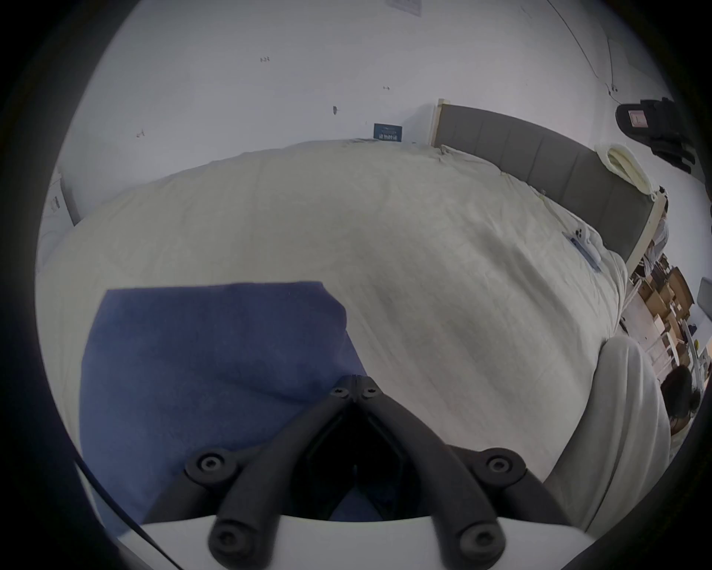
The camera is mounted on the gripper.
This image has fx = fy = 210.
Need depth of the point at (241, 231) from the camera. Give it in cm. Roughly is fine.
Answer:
approx. 25 centimeters
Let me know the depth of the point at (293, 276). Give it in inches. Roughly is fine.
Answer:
approx. 8 inches
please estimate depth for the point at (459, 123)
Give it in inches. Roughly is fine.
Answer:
approx. 31 inches
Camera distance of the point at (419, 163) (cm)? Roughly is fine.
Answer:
approx. 58 centimeters
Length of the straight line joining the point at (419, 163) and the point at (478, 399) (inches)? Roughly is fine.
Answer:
approx. 26 inches
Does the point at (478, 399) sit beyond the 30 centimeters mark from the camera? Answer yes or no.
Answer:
no
